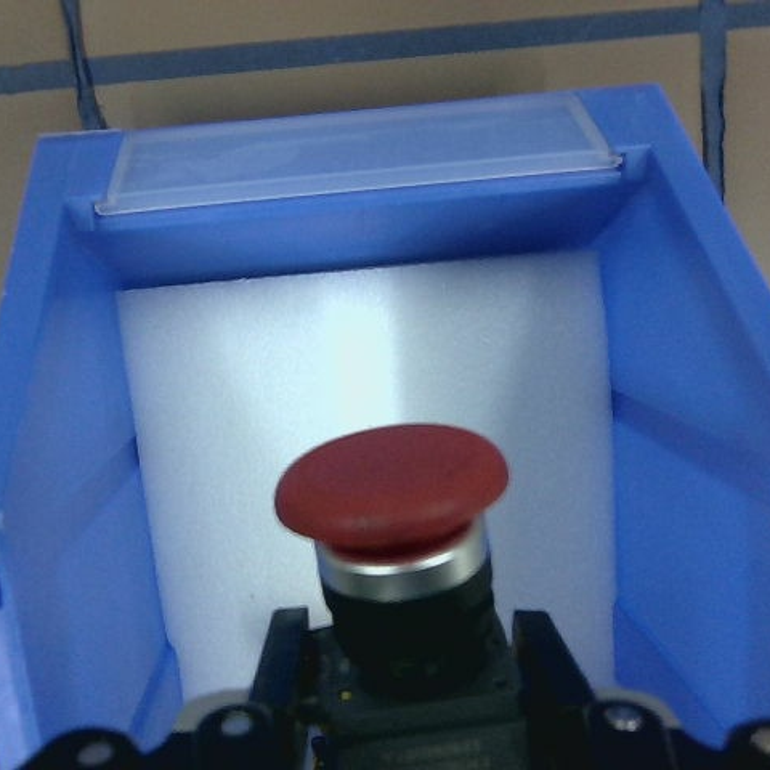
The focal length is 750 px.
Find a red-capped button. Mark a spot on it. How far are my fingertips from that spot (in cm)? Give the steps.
Where the fingertips would meet: at (410, 655), depth ≈ 16.0 cm
Red-capped button: at (395, 490), depth ≈ 13.6 cm
Ahead = object depth - fingertip depth = 13.6 - 16.0 = -2.4 cm
Right of the fingertips ≈ -0.5 cm
Down from the fingertips ≈ -3.9 cm
Distance = √(ahead² + right² + down²) = √((-2.4)² + (-0.5)² + (-3.9)²) = 4.6 cm
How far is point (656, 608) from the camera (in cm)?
25.4
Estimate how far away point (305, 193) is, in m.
0.219
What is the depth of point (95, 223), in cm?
21.8
